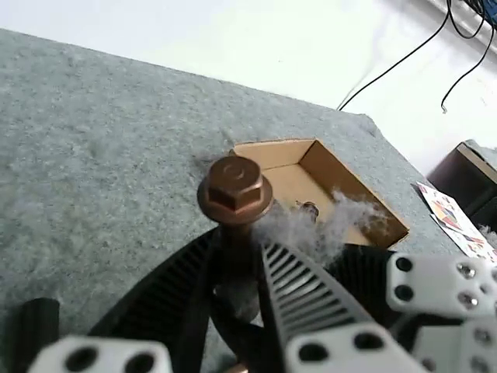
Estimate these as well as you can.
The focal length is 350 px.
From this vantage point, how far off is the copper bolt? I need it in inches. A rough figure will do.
4 inches
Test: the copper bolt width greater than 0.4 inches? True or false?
true
